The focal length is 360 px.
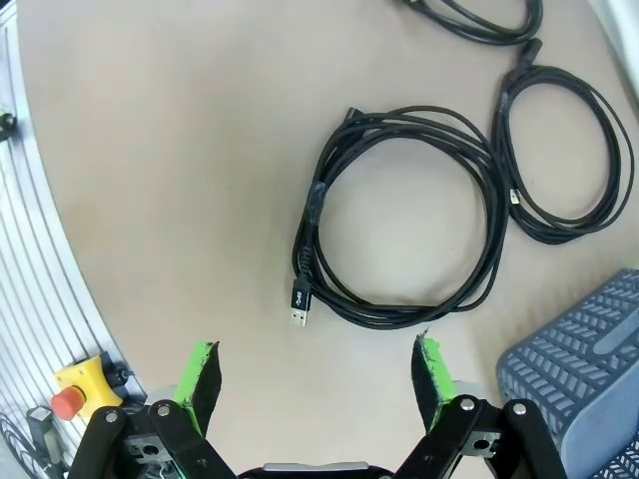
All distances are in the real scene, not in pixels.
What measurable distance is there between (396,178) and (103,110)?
0.839 ft

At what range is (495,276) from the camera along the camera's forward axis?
0.266 metres

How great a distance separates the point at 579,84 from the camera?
0.839 feet

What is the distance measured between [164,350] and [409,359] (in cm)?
20.9

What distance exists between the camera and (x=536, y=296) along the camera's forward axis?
0.938 ft

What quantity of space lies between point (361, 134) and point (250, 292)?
0.148 metres

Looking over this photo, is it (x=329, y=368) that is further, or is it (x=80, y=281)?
(x=80, y=281)

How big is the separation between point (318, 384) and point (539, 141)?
28.9 cm

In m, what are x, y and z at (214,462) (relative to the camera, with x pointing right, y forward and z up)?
(-0.025, 0.073, -0.051)

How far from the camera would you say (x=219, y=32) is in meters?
0.254

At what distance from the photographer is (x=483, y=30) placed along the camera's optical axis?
9.91 inches

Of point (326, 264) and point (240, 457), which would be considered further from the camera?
point (240, 457)

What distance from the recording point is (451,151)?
0.857 ft

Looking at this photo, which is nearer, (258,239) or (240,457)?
(258,239)

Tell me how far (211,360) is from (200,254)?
163 millimetres

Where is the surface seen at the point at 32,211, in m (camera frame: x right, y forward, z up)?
(-0.416, 0.403, 0.054)

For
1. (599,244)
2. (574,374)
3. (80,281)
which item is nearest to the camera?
(574,374)

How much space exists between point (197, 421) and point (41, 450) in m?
0.600

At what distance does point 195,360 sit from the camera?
0.388 ft

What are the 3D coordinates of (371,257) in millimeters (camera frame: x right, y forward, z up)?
(40, 278, -7)

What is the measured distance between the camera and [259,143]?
0.266 meters

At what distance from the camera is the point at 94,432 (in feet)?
0.246

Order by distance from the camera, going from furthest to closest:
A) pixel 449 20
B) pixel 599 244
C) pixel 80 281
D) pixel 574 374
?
pixel 80 281, pixel 599 244, pixel 449 20, pixel 574 374
